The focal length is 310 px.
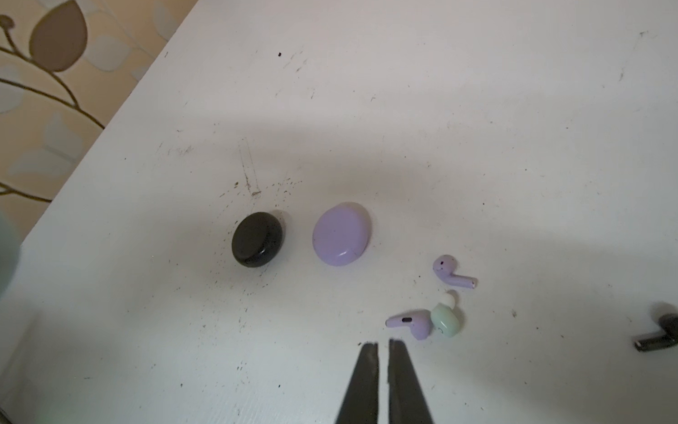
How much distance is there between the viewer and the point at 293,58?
41.3 cm

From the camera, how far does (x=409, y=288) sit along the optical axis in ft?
0.79

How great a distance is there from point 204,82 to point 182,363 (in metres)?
0.35

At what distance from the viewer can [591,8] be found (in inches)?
10.25

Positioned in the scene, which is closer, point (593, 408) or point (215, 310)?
point (593, 408)

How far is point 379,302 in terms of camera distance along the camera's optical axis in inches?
9.74

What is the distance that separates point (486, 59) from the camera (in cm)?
28.9

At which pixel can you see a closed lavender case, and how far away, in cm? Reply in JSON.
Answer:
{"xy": [341, 234], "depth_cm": 26.1}

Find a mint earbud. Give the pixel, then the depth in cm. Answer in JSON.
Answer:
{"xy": [445, 319], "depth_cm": 21.0}

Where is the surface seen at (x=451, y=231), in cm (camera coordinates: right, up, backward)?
(9.4, -1.5, -24.2)

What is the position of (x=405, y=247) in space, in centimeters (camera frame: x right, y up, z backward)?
(5.8, -2.7, -25.4)

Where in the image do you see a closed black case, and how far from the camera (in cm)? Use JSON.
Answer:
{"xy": [258, 239], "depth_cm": 29.5}

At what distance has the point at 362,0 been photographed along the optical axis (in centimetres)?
40.6

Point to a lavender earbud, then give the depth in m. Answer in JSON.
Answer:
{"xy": [409, 323], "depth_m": 0.220}

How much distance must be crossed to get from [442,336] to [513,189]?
0.399 feet

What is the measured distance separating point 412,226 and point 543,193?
0.353ft

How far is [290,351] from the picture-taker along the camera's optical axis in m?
0.26

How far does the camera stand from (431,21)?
0.34 m

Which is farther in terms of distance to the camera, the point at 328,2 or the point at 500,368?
the point at 328,2

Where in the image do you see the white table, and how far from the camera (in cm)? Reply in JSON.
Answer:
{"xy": [501, 109], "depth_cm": 26.1}

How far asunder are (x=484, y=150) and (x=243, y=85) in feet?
1.10

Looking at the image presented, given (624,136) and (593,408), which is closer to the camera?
(593,408)
